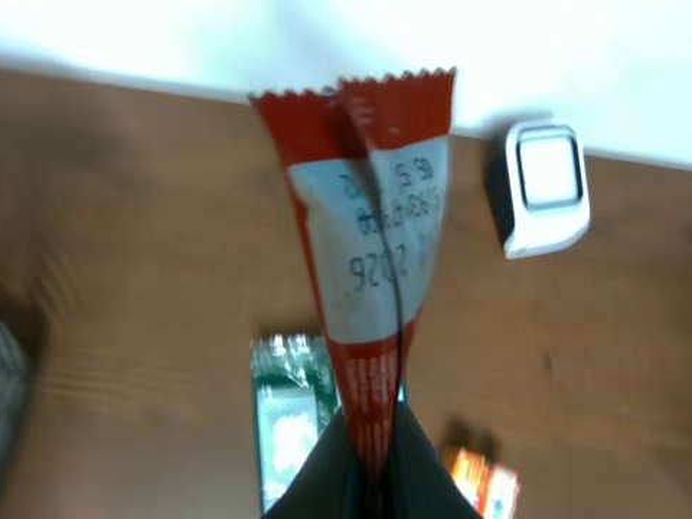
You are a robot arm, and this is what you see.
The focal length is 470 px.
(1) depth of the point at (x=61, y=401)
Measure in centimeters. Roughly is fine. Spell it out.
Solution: Forty-five centimetres.
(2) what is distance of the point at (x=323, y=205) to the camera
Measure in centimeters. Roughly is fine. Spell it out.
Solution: Seven centimetres.
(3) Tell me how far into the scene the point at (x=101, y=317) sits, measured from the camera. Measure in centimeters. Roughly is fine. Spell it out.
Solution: Forty-seven centimetres.
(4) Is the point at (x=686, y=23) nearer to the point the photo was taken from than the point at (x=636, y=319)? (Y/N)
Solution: Y.
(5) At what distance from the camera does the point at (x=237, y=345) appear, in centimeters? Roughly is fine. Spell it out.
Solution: Forty-eight centimetres.
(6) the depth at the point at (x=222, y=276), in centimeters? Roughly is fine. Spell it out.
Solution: Fifty centimetres.
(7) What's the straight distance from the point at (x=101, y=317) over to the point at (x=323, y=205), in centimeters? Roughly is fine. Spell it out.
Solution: Forty-seven centimetres.
